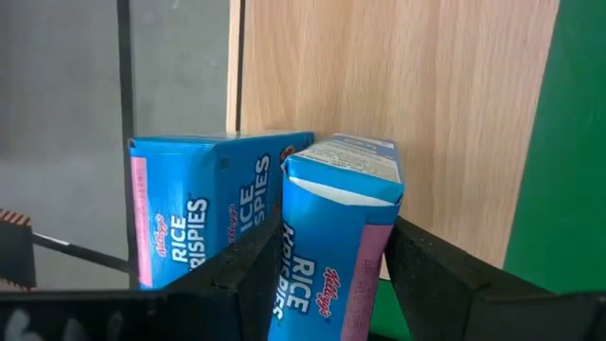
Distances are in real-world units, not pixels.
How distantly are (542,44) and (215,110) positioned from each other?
46.62 inches

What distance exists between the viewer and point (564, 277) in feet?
0.727

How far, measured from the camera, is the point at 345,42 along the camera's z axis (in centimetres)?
20.5

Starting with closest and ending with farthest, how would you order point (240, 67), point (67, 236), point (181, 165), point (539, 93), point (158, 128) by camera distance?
point (181, 165) < point (539, 93) < point (240, 67) < point (158, 128) < point (67, 236)

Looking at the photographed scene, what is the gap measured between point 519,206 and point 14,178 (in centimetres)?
236.6

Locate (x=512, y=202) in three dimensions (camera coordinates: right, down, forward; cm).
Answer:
(12.8, 1.8, 18.8)

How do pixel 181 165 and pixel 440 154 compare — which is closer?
pixel 181 165

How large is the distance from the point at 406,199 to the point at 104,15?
1637 mm

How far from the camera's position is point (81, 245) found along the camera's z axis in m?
1.637

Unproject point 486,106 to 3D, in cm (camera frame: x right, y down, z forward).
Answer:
(11.0, -4.1, 18.5)

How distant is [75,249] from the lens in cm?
166.1

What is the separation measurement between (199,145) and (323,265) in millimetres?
62

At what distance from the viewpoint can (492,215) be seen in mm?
193

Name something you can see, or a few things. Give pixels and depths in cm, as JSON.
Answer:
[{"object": "blue cereal box", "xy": [331, 238], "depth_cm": 9.1}]

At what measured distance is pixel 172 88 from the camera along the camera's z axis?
1.281m

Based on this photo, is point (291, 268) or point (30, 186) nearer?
point (291, 268)

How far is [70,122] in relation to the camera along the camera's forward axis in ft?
4.961

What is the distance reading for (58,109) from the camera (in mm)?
1525
